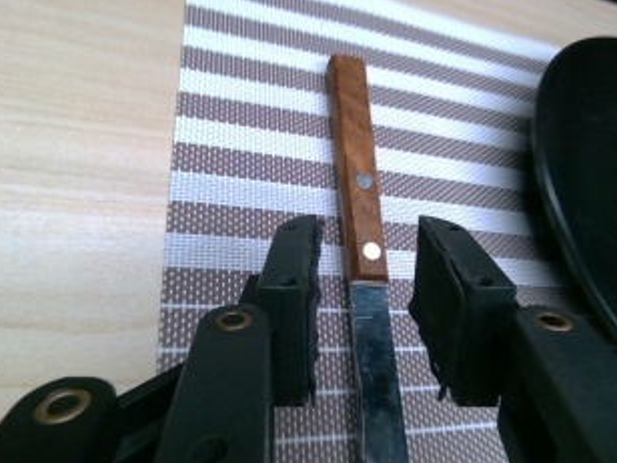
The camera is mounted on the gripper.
What distance separates the knife seen at (x=363, y=255) from the camera? Roughly is fine.
Answer:
14cm
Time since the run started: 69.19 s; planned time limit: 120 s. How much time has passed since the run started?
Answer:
69.19 s have passed since the run started.
At what distance from the camera does the surface at (x=263, y=121) appear? Roughly is fine.
Answer:
17cm
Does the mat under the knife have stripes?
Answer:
Yes, it does.
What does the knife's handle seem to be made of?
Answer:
The handle seems to be made of brown wood.
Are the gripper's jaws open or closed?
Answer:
They are open.
